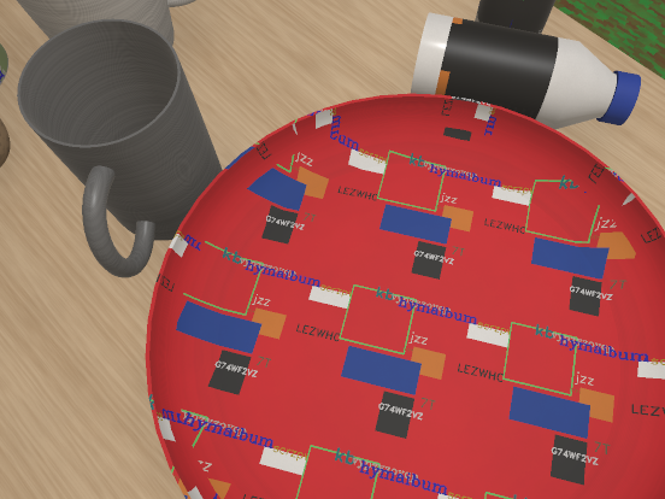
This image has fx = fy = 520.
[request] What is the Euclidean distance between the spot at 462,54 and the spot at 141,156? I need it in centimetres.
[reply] about 18.7 cm
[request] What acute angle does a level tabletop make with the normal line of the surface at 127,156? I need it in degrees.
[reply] about 0 degrees
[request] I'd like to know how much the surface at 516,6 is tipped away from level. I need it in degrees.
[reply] about 90 degrees
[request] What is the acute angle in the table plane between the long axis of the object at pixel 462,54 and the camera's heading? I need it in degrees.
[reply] about 70 degrees
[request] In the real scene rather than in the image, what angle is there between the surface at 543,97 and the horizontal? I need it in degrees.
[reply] about 60 degrees
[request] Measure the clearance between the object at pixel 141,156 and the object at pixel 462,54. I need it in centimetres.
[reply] about 12.4 cm
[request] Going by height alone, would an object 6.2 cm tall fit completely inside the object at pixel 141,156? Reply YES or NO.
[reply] YES
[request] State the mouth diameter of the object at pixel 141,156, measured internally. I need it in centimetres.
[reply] about 7.1 cm
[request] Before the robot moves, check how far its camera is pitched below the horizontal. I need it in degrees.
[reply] about 66 degrees
